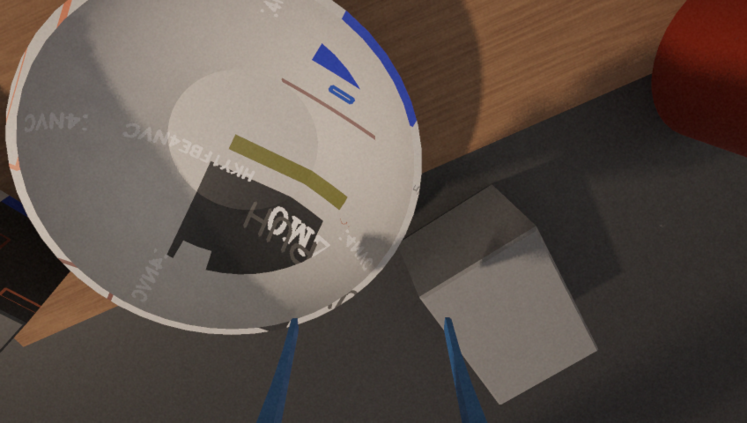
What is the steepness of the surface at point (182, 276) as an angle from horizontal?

54°.

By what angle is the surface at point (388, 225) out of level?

74°.

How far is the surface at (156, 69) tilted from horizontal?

39°.

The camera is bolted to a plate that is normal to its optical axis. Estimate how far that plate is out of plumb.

63°.

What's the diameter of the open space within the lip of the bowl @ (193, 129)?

13 cm.

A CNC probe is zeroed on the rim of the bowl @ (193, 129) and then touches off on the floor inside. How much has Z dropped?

4 cm.

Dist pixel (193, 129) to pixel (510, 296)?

16 cm.

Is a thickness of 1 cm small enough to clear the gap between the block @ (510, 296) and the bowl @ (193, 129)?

Yes.

